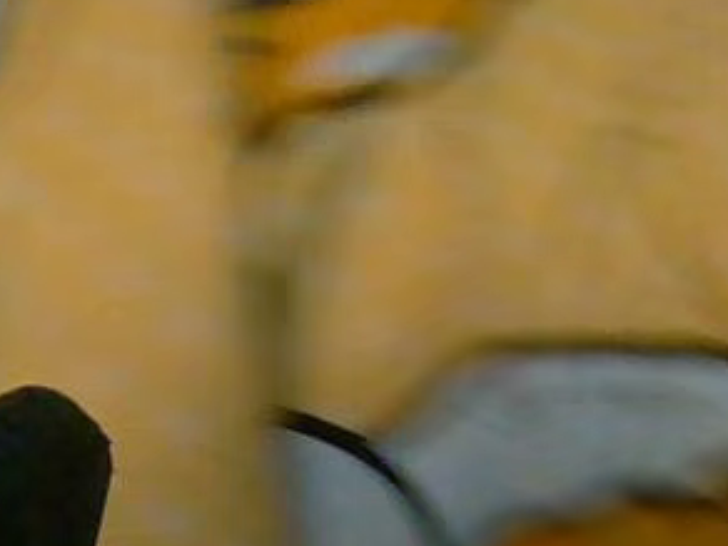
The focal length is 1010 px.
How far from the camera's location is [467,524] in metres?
0.29

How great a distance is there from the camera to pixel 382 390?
288mm

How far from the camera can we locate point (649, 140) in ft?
1.04

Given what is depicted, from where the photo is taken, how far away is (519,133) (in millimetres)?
317

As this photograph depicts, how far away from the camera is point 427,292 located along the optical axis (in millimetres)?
296

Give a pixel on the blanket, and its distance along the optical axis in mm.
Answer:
(567,265), 299 mm

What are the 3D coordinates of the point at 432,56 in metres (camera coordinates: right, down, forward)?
(0.022, -0.070, 0.331)

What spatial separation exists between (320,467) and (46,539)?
0.646 feet

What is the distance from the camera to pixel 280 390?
27.1cm

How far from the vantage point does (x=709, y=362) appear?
11.46 inches

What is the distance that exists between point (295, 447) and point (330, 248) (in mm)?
57

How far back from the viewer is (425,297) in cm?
29.6

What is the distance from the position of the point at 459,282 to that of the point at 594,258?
4.1 centimetres

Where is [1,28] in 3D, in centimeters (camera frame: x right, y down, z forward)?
(-12.2, -8.1, 34.3)

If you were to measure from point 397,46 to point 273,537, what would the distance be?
163 millimetres
